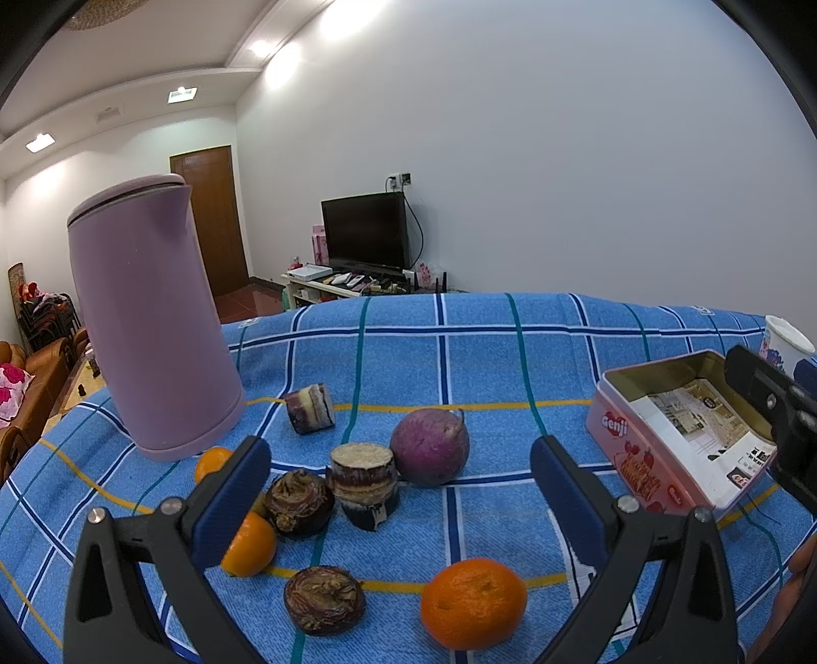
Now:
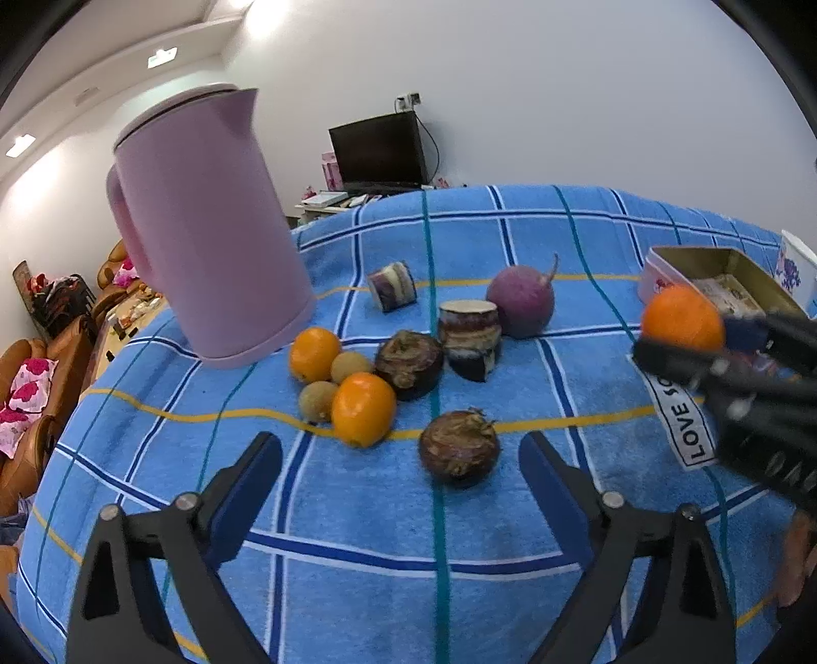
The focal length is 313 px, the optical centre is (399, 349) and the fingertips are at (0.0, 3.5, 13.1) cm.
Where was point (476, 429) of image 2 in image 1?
[333, 594]
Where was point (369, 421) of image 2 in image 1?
[243, 558]
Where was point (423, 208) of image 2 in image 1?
[361, 320]
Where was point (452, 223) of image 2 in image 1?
[387, 340]
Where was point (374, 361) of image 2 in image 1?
[265, 496]
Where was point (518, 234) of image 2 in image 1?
[457, 354]
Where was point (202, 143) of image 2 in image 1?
[137, 241]
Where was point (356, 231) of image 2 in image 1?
[292, 337]
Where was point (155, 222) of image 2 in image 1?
[96, 309]
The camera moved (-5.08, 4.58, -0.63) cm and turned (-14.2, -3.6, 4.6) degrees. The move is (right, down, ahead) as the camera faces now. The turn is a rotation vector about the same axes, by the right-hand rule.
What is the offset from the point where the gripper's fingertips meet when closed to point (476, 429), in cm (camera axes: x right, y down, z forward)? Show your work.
Match in image 1: (333, 594)
Lens distortion: too large to triangulate
Estimated depth: about 14.4 cm
Right of the camera: about 3.7 cm
Down from the camera: about 3.9 cm
From the fingertips = (right, down, depth) - fingertips = (3.7, 3.9, 14.4) - (0.0, 3.5, 13.1) = (3.7, 0.4, 1.3) cm
Would the fingertips close on that exact spot? maybe
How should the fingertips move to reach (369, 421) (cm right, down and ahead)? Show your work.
Match in image 1: (243, 558)
Lens distortion: too large to triangulate
Estimated depth: about 15.9 cm
Right of the camera = (x - centre x) * depth / focal length = (369 - 399) * 15.9 / 313 = -1.5 cm
Down from the camera = (y - centre y) * depth / focal length = (421 - 349) * 15.9 / 313 = 3.7 cm
From the fingertips = (right, down, depth) - fingertips = (-1.5, 3.7, 15.9) - (0.0, 3.5, 13.1) = (-1.5, 0.2, 2.8) cm
Would the fingertips close on that exact spot? no
